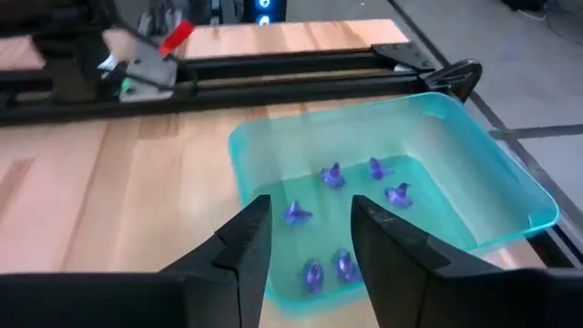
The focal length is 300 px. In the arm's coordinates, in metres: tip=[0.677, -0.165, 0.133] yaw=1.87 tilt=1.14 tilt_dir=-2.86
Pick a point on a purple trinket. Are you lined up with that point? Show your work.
Purple trinket: pixel (395, 194)
Going straight down, the gripper lands at: (299, 312)
Error right in the picture ~ 0.085 m
Error up in the picture ~ 0.094 m
Picture right, in the arm's axes = (cos(yaw), sin(yaw)) = (cos(1.87), sin(1.87)) = (-0.295, 0.956)
Picture up, in the arm's axes = (-sin(yaw), cos(yaw)) = (-0.956, -0.295)
Move = error right * picture right + error up * picture up = 0.085 * (-0.295, 0.956) + 0.094 * (-0.956, -0.295) = (-0.115, 0.054) m
Target = tip + move = (0.677, -0.165) + (-0.115, 0.054) = (0.562, -0.111) m
Distance to move = sqrt((-0.115)**2 + 0.054**2) = 0.127 m
Lined up (within 0.02 m)? 0.127 >= 0.02, so no
